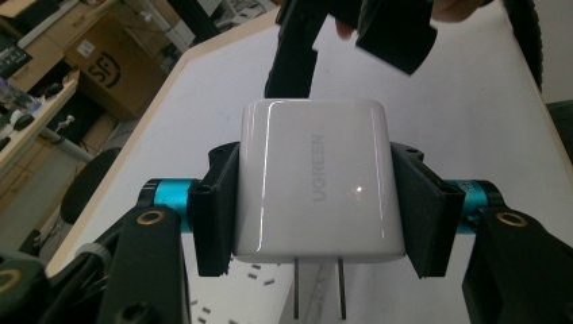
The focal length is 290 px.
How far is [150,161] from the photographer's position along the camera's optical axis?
1.380 ft

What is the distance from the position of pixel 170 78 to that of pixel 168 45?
2.80 m

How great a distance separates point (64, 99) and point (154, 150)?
1248mm

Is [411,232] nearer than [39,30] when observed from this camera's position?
Yes

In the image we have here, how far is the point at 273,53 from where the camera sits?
0.44m

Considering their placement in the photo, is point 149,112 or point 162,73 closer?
point 149,112

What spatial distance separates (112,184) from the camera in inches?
17.28

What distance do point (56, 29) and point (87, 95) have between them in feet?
1.76

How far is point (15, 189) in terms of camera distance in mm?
1505

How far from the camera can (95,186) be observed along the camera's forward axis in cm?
102.4

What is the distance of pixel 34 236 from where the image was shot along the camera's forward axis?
1981 mm

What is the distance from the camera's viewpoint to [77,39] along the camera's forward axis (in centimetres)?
229.7

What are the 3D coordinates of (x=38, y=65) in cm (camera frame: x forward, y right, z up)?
(222.0, -189.3, 73.8)

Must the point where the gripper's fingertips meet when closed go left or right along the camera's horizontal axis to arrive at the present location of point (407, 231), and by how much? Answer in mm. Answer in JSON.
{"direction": "right", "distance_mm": 22}

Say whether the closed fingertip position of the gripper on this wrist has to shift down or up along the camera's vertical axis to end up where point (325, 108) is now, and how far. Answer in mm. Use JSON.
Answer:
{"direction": "up", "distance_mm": 24}

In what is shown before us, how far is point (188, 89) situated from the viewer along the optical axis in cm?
50.9

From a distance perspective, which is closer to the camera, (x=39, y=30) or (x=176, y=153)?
(x=176, y=153)

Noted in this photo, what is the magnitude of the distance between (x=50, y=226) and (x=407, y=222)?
262.2 centimetres

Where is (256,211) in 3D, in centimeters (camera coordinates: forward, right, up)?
(7.7, -0.8, -1.3)

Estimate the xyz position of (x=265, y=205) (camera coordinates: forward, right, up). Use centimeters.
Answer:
(7.7, -0.6, -1.1)

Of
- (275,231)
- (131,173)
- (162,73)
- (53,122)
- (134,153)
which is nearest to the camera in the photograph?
(275,231)

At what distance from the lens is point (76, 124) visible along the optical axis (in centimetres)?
245.3

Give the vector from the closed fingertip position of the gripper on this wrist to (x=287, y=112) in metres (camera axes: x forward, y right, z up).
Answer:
(-0.023, -0.009, 0.023)

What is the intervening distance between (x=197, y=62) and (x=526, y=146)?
21.08 inches

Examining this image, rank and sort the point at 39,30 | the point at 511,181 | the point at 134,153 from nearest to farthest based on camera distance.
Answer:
the point at 511,181 → the point at 134,153 → the point at 39,30

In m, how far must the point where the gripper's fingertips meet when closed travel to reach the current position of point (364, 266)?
0.11
